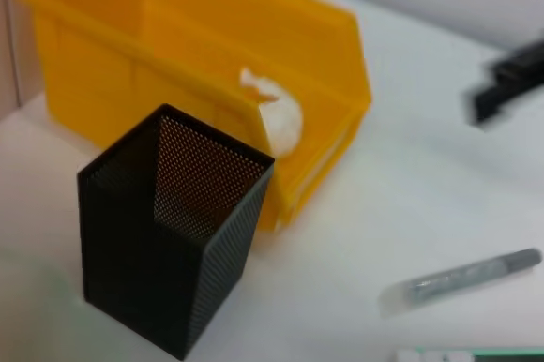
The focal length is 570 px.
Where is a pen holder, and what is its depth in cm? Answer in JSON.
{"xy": [172, 198], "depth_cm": 36.3}
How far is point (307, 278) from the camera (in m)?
0.387
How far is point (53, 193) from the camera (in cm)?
40.3
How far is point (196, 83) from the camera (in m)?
0.329
